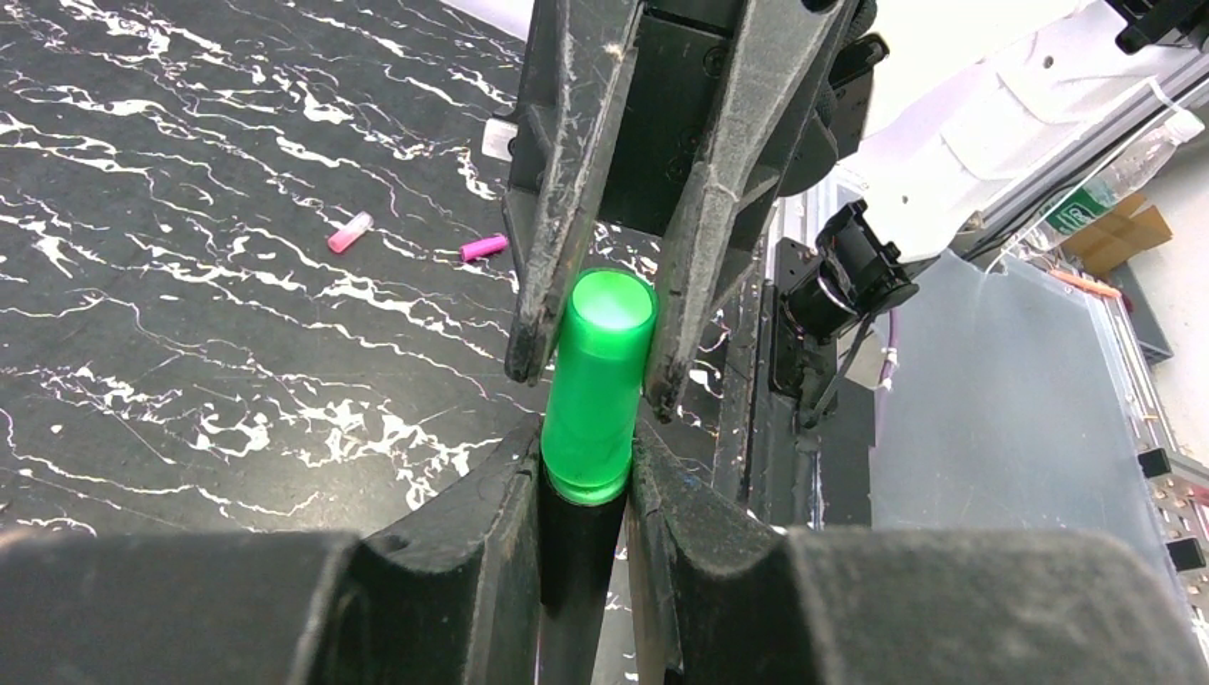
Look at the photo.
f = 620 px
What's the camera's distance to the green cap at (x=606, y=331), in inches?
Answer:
3.7 in.
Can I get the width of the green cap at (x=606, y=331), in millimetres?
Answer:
14 mm.
